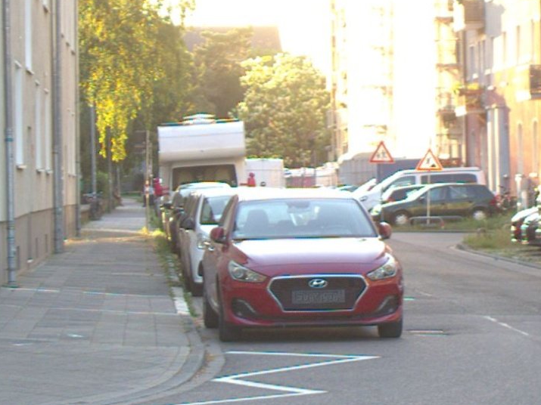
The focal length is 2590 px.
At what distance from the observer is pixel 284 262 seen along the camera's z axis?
2504 centimetres

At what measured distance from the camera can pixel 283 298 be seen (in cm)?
2457

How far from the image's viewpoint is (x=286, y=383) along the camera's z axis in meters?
21.7

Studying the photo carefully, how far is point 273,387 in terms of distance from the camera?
21.1m

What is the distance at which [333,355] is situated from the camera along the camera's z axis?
25066 millimetres
